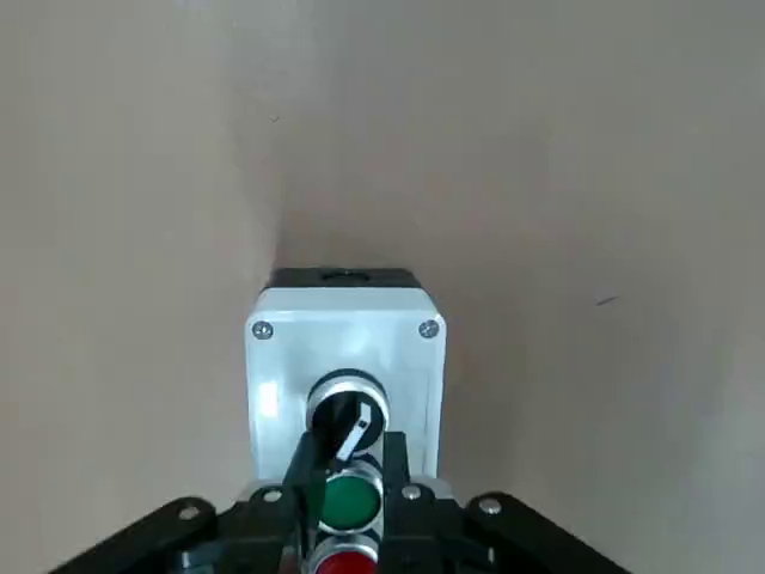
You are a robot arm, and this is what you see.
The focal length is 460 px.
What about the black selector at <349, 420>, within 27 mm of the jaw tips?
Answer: Yes
